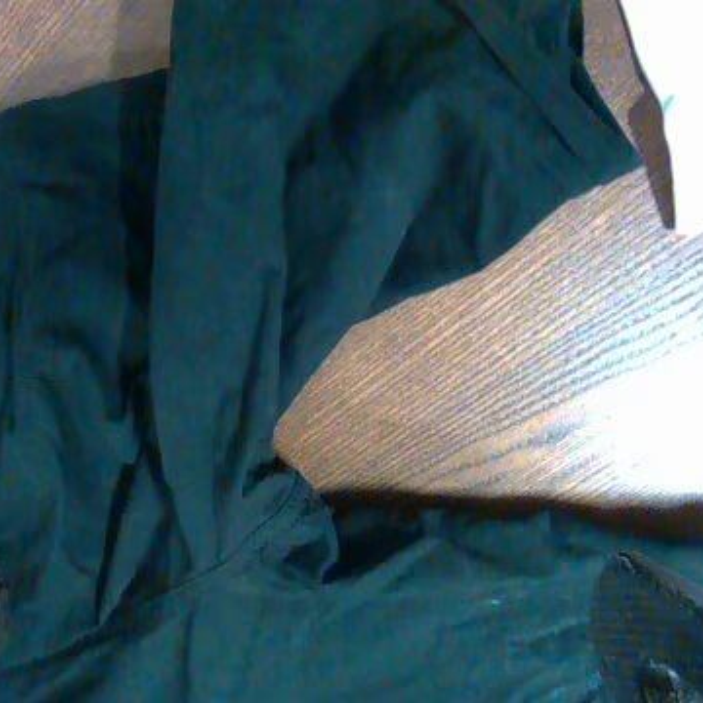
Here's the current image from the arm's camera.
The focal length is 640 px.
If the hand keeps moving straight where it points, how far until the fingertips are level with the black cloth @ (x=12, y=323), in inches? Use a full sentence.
The approach-axis offset between the TCP and the black cloth @ (x=12, y=323) is 8.2 in.
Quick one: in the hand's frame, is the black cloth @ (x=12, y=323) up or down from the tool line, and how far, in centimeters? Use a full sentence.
The up/down move of the end effector in its own frame that lines it up with the black cloth @ (x=12, y=323) is 4.4 cm down.
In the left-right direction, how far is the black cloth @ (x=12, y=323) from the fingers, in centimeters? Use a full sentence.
Seen from the wrist camera, the black cloth @ (x=12, y=323) is offset from the fingertips by 13.9 cm to the left.
